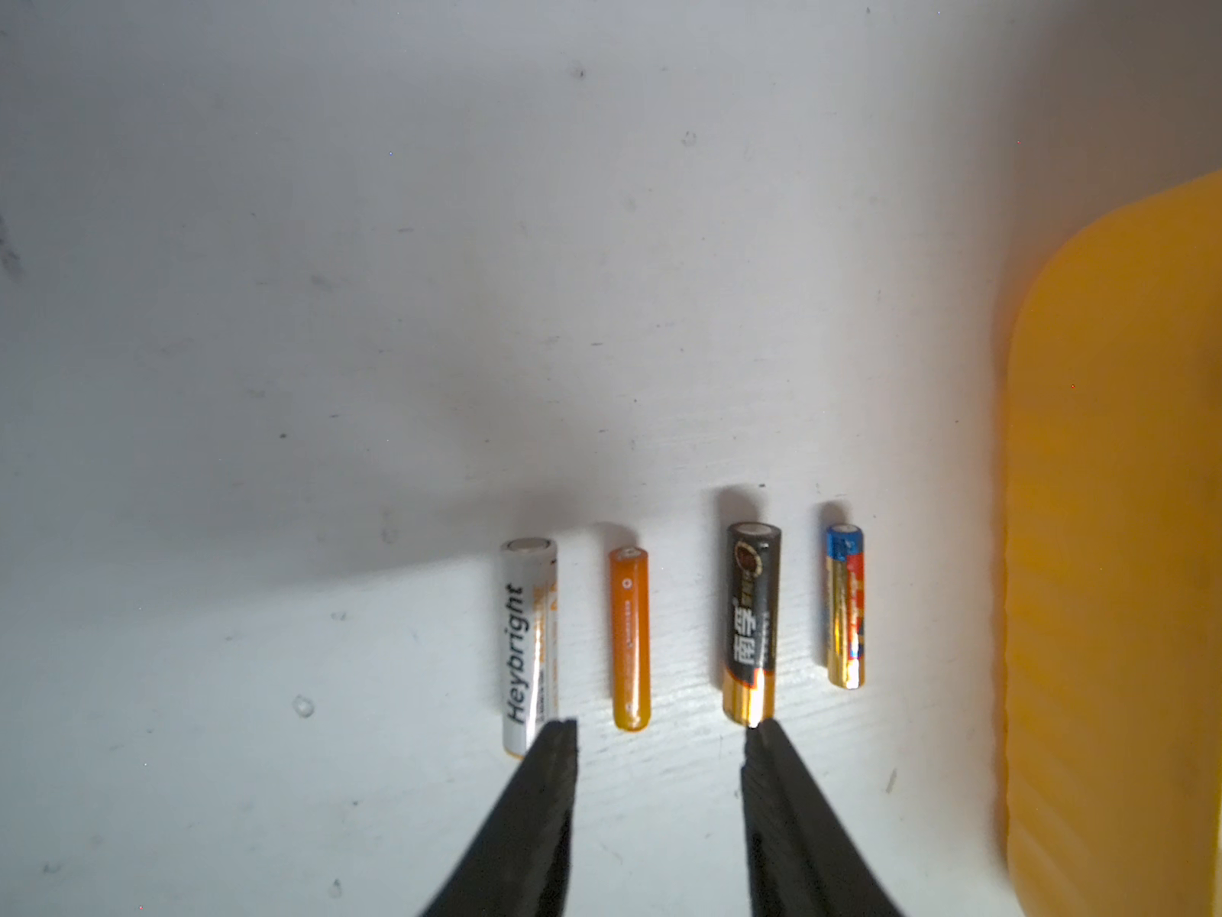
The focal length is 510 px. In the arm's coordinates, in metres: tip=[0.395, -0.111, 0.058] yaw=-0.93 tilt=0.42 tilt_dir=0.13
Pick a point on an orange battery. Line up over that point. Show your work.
Orange battery: at (628, 562)
Spot straight below the gripper: (635, 646)
Error right in the image ≈ -0.002 m
Error up in the image ≈ 0.021 m
Image right, in the arm's axes = (cos(yaw), sin(yaw)) = (cos(-0.93), sin(-0.93)) = (0.598, -0.802)
Image up, in the arm's axes = (-sin(yaw), cos(yaw)) = (0.802, 0.598)
Move = error right × image right + error up × image up = -0.002 × (0.598, -0.802) + 0.021 × (0.802, 0.598) = (0.016, 0.014) m
Target = tip + move = (0.395, -0.111) + (0.016, 0.014) = (0.411, -0.097) m
Length of the move = √(0.016² + 0.014²) = 0.021 m
Lined up to begin with (within 0.02 m)? 0.021 ≥ 0.02, so no
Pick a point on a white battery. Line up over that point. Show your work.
White battery: at (526, 558)
Spot straight below the gripper: (635, 646)
Error right in the image ≈ -0.026 m
Error up in the image ≈ 0.024 m
Image right, in the arm's axes = (cos(yaw), sin(yaw)) = (cos(-0.93), sin(-0.93)) = (0.598, -0.802)
Image up, in the arm's axes = (-sin(yaw), cos(yaw)) = (0.802, 0.598)
Move = error right × image right + error up × image up = -0.026 × (0.598, -0.802) + 0.024 × (0.802, 0.598) = (0.004, 0.035) m
Target = tip + move = (0.395, -0.111) + (0.004, 0.035) = (0.399, -0.076) m
Length of the move = √(0.004² + 0.035²) = 0.035 m
Lined up to begin with (within 0.02 m)? 0.035 ≥ 0.02, so no
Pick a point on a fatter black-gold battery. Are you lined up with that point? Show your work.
Fatter black-gold battery: at (755, 539)
Spot straight below the gripper: (635, 646)
Error right in the image ≈ 0.030 m
Error up in the image ≈ 0.025 m
Image right, in the arm's axes = (cos(yaw), sin(yaw)) = (cos(-0.93), sin(-0.93)) = (0.598, -0.802)
Image up, in the arm's axes = (-sin(yaw), cos(yaw)) = (0.802, 0.598)
Move = error right × image right + error up × image up = 0.030 × (0.598, -0.802) + 0.025 × (0.802, 0.598) = (0.038, -0.009) m
Target = tip + move = (0.395, -0.111) + (0.038, -0.009) = (0.433, -0.120) m
Length of the move = √(0.038² + (-0.009)²) = 0.039 m
Lined up (within 0.02 m)? 0.039 ≥ 0.02, so no
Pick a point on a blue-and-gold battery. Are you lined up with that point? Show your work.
Blue-and-gold battery: at (842, 536)
Spot straight below the gripper: (635, 646)
Error right in the image ≈ 0.057 m
Error up in the image ≈ 0.024 m
Image right, in the arm's axes = (cos(yaw), sin(yaw)) = (cos(-0.93), sin(-0.93)) = (0.598, -0.802)
Image up, in the arm's axes = (-sin(yaw), cos(yaw)) = (0.802, 0.598)
Move = error right × image right + error up × image up = 0.057 × (0.598, -0.802) + 0.024 × (0.802, 0.598) = (0.053, -0.031) m
Target = tip + move = (0.395, -0.111) + (0.053, -0.031) = (0.448, -0.142) m
Length of the move = √(0.053² + (-0.031)²) = 0.061 m
Lined up (within 0.02 m)? 0.061 ≥ 0.02, so no
